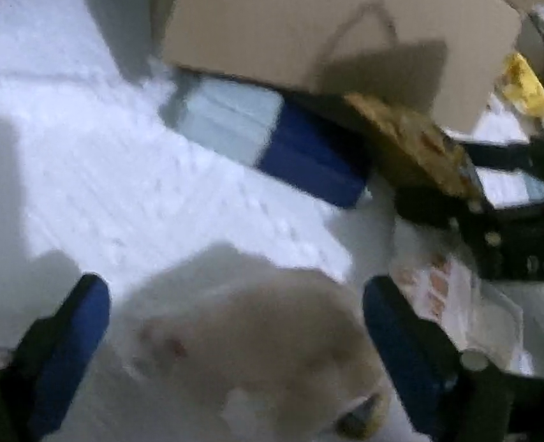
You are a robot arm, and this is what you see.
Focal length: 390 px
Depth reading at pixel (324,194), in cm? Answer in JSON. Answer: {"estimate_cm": 20.6}
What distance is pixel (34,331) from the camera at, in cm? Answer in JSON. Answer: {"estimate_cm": 7.7}
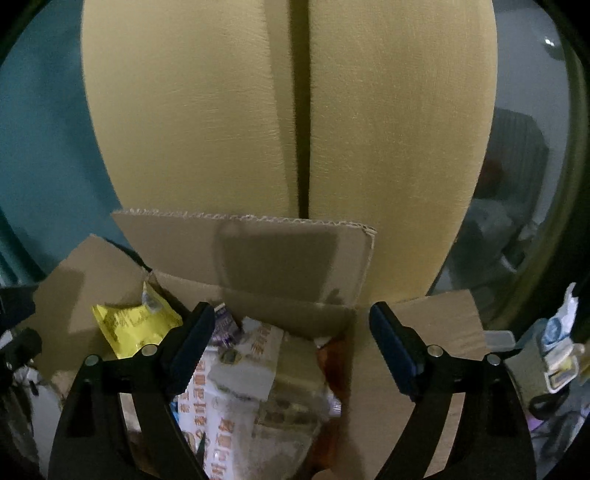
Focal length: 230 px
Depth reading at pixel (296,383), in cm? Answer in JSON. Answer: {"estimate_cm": 15.5}
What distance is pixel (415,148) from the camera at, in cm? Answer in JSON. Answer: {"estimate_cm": 9.8}
